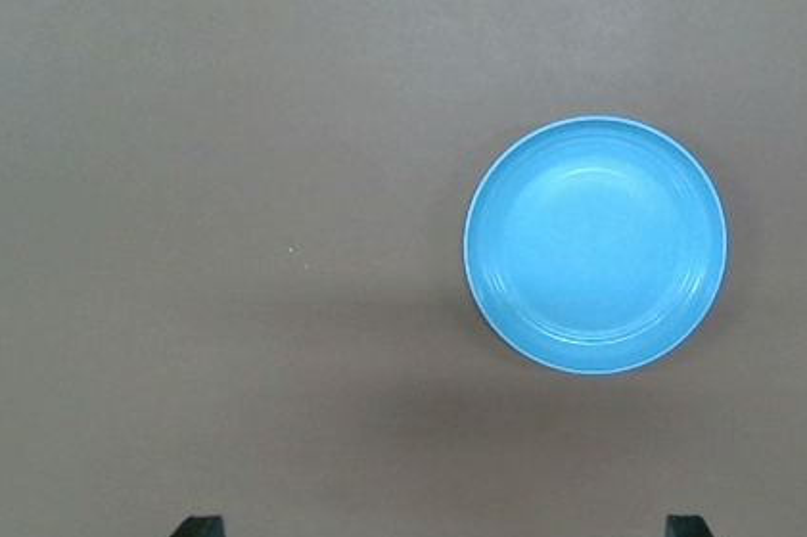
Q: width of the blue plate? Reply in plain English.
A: Edge to edge, the blue plate spans 19.6 cm.
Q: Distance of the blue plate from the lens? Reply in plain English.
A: Along the camera's viewing axis, the blue plate is 57.6 cm out.
